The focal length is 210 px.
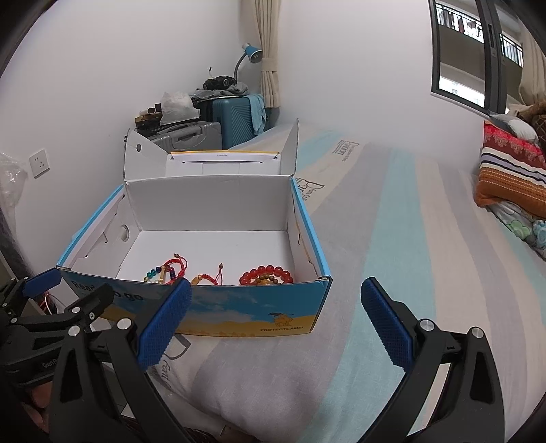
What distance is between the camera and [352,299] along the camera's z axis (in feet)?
0.954

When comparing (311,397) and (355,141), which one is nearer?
(311,397)

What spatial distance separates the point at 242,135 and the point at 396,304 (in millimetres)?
1180

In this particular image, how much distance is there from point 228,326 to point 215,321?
0.063 ft

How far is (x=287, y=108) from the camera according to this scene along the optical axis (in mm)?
1264

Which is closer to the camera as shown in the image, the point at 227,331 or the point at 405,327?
the point at 405,327

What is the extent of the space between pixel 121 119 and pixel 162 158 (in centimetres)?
52.2

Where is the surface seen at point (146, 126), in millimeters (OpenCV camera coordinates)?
(-586, -425, 726)

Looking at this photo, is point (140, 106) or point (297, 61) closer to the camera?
point (140, 106)

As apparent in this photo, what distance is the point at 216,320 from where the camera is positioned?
0.692 feet

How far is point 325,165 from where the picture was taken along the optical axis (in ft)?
2.676

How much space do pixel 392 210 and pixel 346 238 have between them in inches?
8.90

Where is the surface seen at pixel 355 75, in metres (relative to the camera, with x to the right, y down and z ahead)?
(0.452, -0.866, 0.958)

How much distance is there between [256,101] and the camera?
109.5 centimetres

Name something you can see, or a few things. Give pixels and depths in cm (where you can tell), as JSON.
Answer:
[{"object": "red cord bracelet", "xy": [177, 263]}, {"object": "gold charm", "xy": [196, 280]}, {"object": "striped bedsheet", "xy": [409, 272], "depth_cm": 33.2}, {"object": "striped folded blanket", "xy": [512, 170]}, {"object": "blue lamp", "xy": [252, 54], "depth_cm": 98.2}, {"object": "red bead bracelet", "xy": [266, 276]}]

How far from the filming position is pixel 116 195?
302 millimetres

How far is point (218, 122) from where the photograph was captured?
3.212ft

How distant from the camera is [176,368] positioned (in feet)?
0.651
